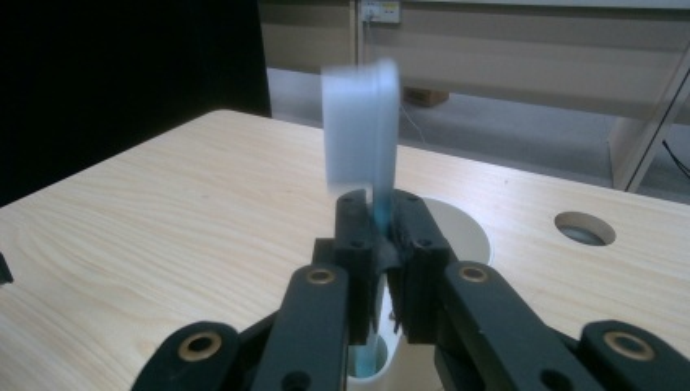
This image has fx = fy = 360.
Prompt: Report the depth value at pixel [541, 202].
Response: 14.1 in

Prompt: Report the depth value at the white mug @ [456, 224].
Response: 7.8 in

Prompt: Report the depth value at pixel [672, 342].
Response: 9.1 in

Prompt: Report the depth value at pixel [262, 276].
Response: 11.4 in

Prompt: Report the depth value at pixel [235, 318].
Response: 10.1 in

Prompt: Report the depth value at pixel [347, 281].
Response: 2.6 in

